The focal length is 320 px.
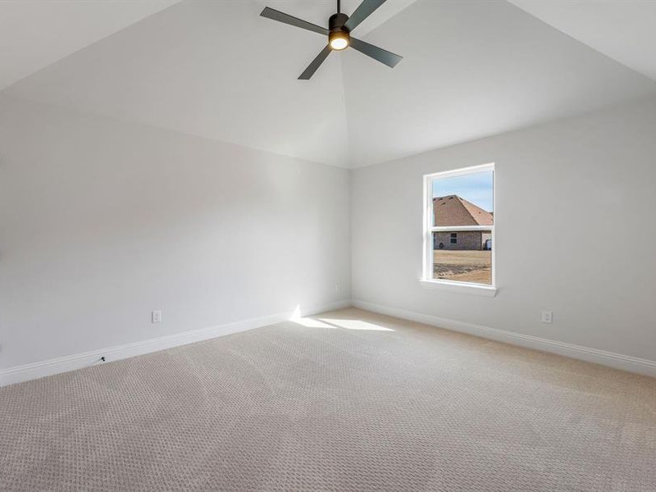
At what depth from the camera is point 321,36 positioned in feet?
9.21

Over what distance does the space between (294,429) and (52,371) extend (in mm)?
2204

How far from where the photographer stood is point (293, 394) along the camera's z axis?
2.35m

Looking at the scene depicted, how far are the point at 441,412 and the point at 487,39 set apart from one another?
2.86 meters

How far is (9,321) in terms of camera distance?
2.38m

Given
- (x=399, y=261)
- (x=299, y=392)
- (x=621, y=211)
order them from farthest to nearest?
(x=399, y=261), (x=621, y=211), (x=299, y=392)

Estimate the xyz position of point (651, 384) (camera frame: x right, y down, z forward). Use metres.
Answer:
(2.51, 1.08, 2.61)

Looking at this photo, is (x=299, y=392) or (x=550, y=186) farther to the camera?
(x=550, y=186)

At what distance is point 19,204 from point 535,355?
188 inches

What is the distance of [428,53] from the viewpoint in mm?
2893

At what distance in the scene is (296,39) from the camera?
276cm

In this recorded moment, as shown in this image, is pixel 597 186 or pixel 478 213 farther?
pixel 478 213

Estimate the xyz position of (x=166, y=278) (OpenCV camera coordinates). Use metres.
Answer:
(-1.69, 0.34, 3.23)

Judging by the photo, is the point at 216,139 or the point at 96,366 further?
the point at 216,139

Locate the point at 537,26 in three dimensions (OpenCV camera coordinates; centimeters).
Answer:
(155, -163, 244)

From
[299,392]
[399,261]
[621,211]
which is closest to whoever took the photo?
[299,392]

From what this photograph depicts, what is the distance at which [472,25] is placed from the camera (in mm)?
2557

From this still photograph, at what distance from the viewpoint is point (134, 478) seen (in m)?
1.49

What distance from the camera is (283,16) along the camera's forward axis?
6.59 feet

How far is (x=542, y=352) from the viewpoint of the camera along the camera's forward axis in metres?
3.30

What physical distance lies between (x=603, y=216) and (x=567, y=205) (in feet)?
0.94

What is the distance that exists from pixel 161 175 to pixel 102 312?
1429mm

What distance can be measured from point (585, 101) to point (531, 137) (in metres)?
0.50
